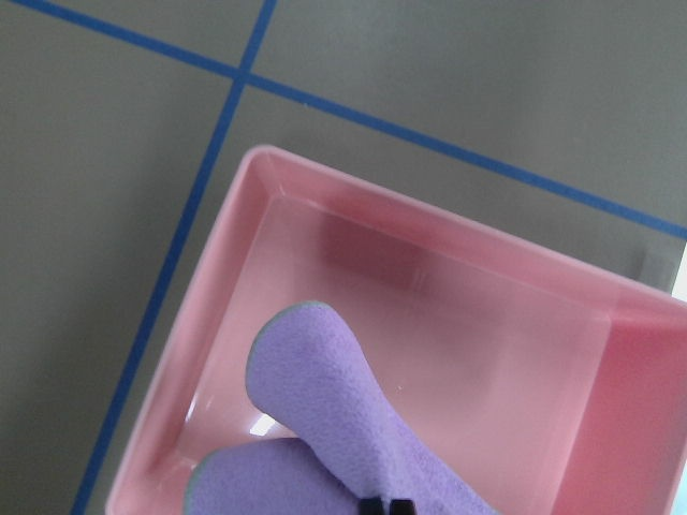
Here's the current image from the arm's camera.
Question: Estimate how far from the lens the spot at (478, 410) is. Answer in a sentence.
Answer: Seen from the camera, the spot at (478, 410) lies at a depth of 15.8 inches.

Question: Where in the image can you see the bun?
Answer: I don't see the bun anywhere in the frame.

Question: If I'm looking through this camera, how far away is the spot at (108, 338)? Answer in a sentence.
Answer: From the look of it, the spot at (108, 338) is 15.3 inches from the camera.

